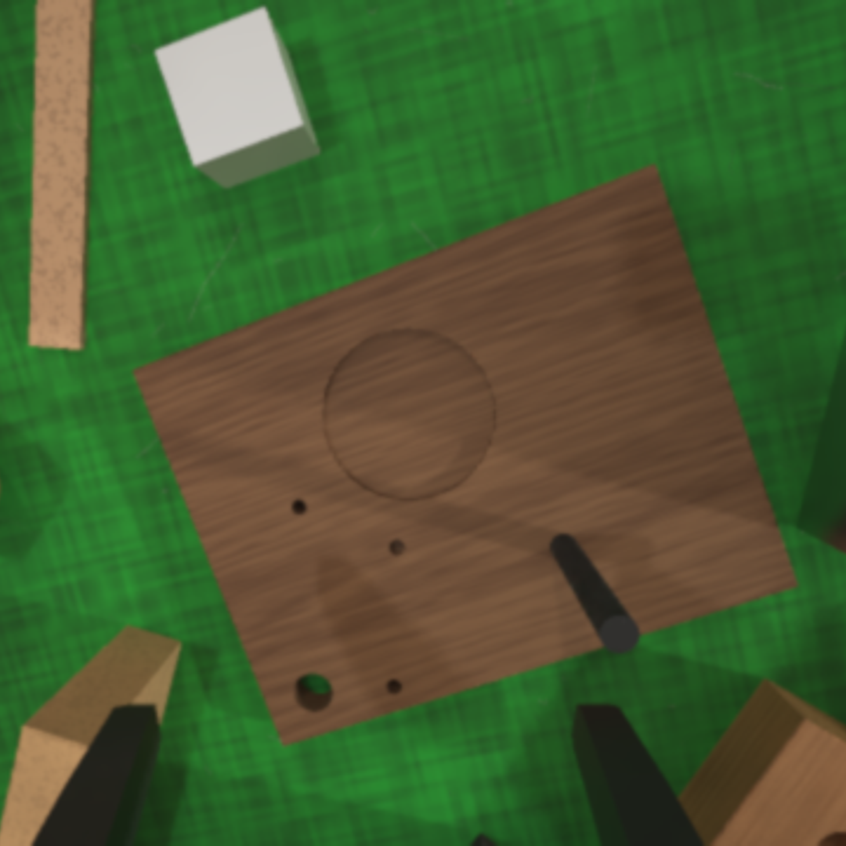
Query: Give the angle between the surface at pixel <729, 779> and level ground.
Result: approximately 90 deg
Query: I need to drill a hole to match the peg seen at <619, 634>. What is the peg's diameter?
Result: approximately 0.8 cm
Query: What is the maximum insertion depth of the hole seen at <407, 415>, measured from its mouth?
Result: approximately 0.3 cm
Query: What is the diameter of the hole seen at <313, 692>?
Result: approximately 1.3 cm
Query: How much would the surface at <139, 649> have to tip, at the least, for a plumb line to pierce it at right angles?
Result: approximately 90 deg
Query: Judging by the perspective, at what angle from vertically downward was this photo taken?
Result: approximately 7 deg
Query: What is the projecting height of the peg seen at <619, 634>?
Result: approximately 6.6 cm
